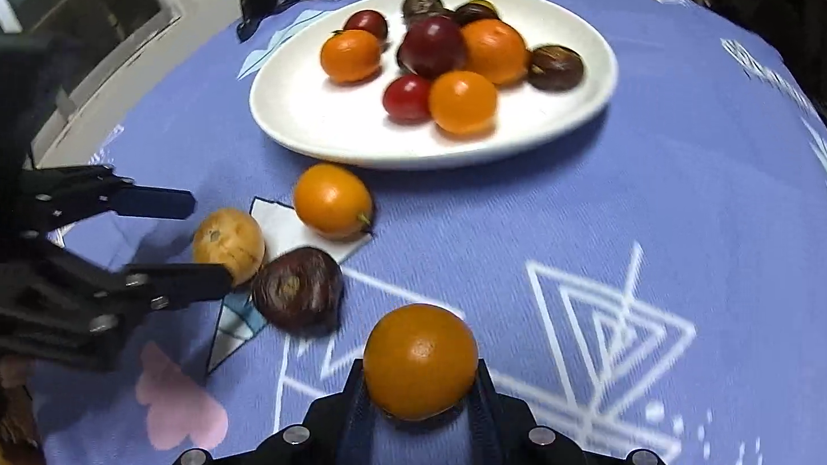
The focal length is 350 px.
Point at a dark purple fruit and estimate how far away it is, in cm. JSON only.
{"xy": [297, 287], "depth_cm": 14.3}
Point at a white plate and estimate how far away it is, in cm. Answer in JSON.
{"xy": [327, 132], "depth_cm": 20.3}
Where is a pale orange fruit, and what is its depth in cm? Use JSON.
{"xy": [229, 243], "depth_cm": 14.9}
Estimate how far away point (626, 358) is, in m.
0.125
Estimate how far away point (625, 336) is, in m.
0.129
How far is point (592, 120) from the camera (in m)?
0.186
